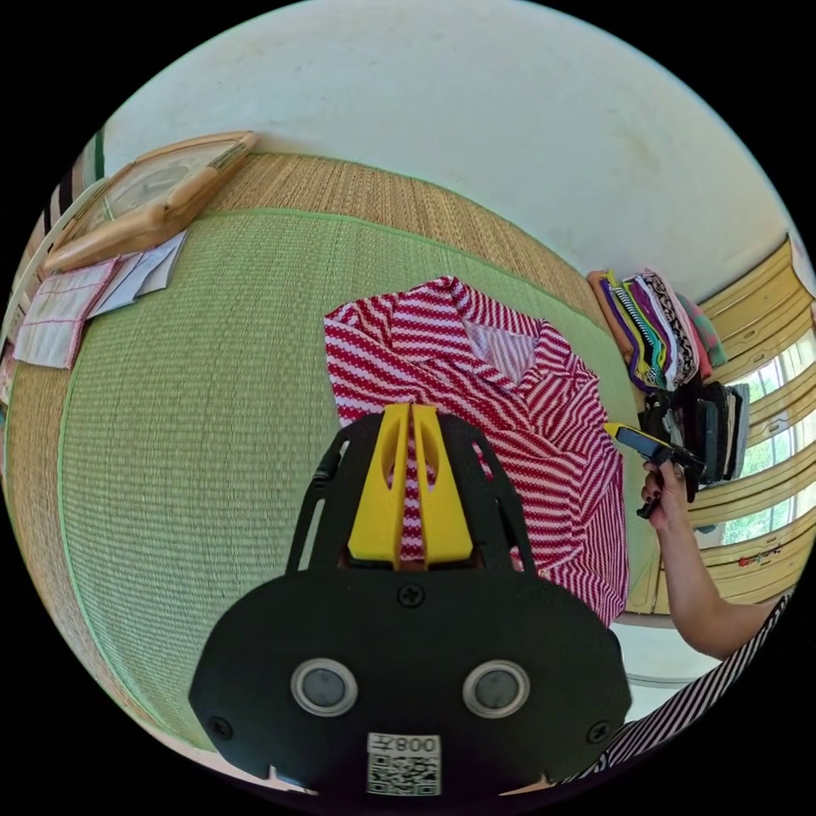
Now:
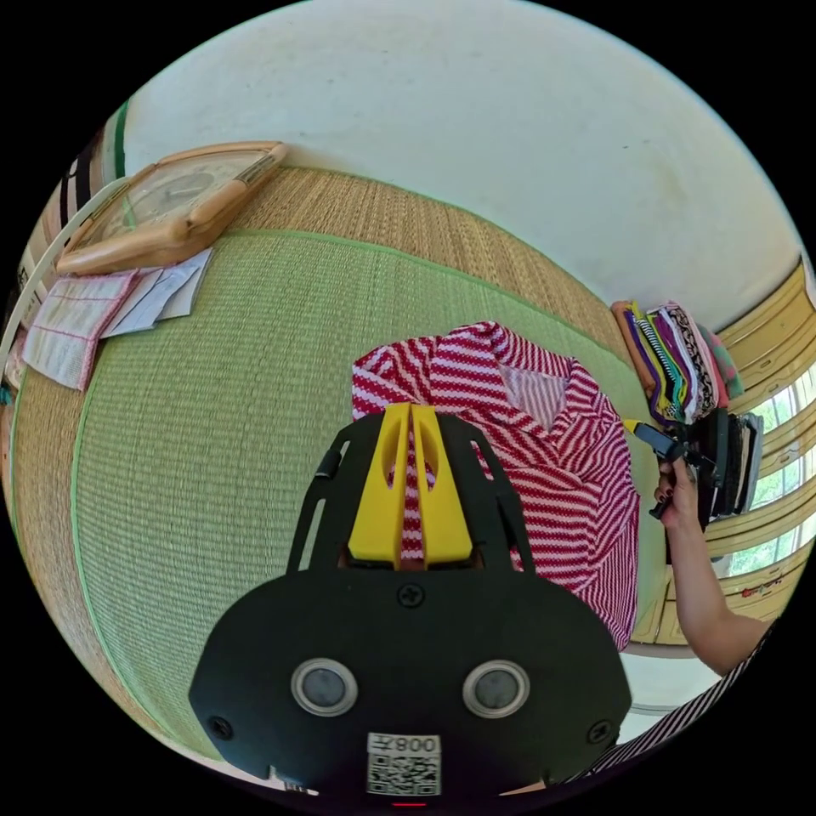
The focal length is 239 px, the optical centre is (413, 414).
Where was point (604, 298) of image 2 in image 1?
[579, 268]
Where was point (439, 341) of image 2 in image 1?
[400, 297]
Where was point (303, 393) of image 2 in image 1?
[265, 345]
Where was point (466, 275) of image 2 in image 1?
[428, 240]
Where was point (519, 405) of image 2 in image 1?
[485, 358]
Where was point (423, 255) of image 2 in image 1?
[386, 223]
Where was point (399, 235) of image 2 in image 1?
[362, 206]
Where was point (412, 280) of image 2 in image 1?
[374, 245]
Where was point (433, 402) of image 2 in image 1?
[395, 352]
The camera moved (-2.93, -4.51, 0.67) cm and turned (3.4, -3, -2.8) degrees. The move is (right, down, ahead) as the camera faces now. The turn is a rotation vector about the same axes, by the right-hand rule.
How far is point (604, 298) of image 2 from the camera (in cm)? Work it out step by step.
In image 1: (579, 268)
Lens distortion: too large to triangulate
Estimated depth: about 71.3 cm
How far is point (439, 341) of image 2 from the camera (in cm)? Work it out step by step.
In image 1: (400, 297)
Lens distortion: too large to triangulate
Estimated depth: about 28.9 cm
